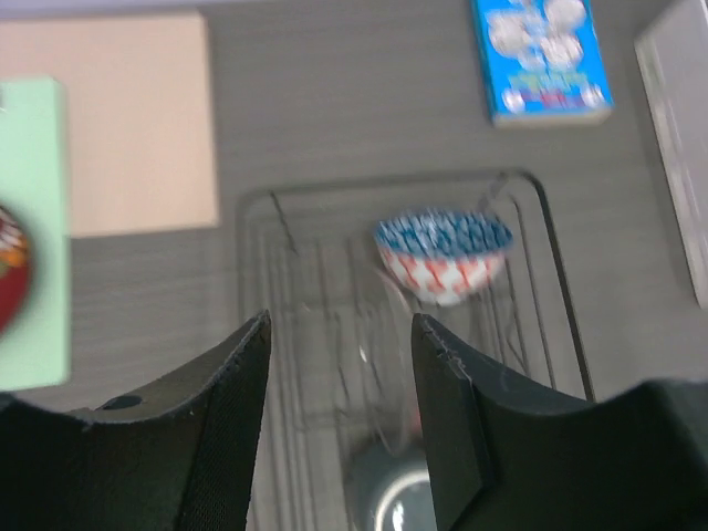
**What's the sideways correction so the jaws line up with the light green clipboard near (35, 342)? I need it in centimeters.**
left: 29.3 cm

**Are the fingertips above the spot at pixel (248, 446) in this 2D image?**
yes

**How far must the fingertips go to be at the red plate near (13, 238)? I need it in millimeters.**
405 mm

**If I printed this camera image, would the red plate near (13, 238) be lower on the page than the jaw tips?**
no

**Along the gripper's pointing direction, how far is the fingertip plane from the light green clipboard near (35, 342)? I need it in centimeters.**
12.4 cm

